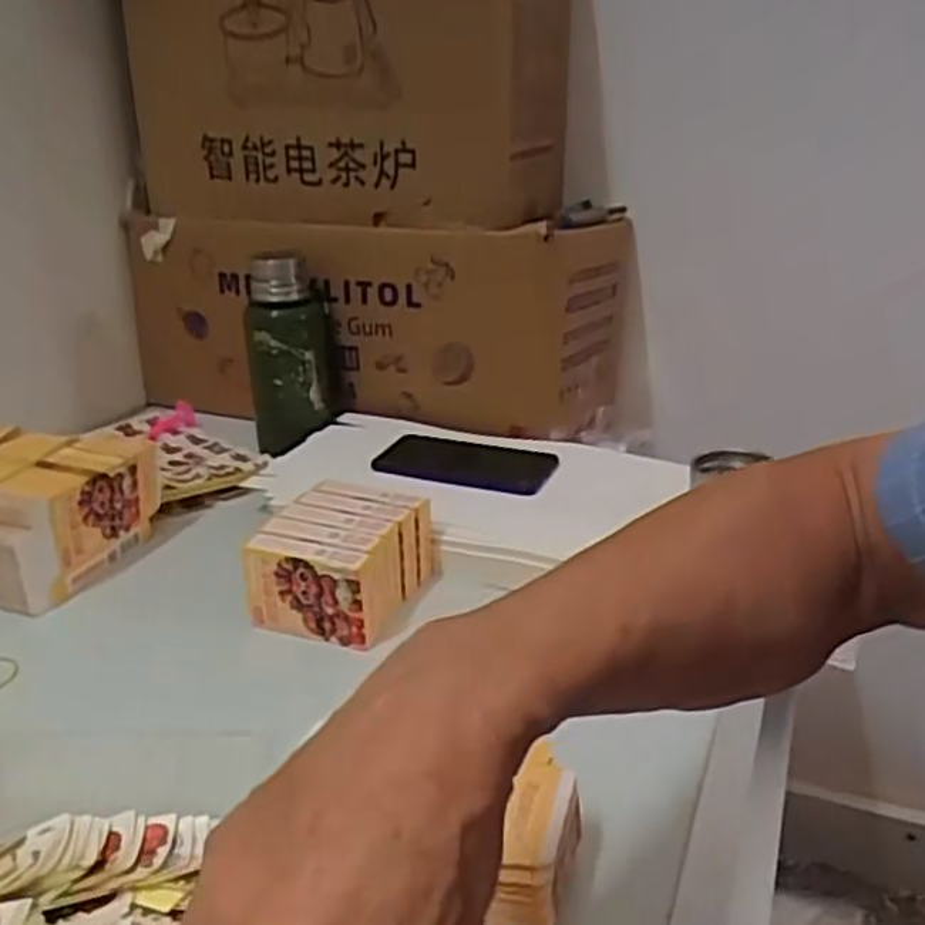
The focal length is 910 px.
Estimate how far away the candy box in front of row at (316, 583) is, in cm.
61.9
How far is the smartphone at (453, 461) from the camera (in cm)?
81.3
